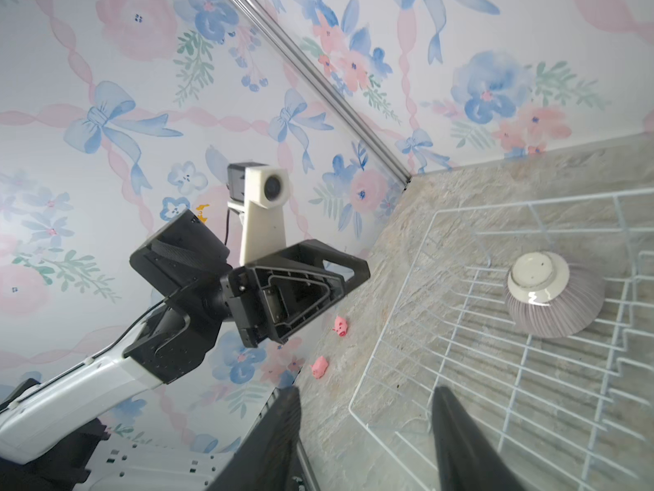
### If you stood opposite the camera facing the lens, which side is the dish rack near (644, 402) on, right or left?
Left

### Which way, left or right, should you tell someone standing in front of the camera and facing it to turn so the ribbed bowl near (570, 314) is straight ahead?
Left

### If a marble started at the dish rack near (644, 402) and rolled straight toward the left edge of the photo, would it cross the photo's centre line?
Yes

